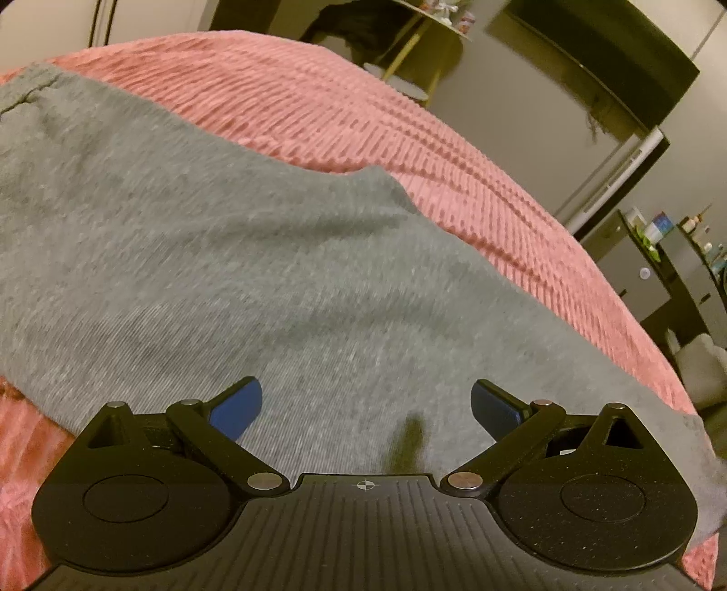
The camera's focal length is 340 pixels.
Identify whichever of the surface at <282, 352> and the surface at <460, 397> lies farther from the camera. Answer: The surface at <460, 397>.
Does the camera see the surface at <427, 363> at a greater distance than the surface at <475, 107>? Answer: Nope.
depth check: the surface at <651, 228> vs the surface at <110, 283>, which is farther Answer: The surface at <651, 228>.
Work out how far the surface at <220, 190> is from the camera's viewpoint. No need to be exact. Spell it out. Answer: Seventeen centimetres.
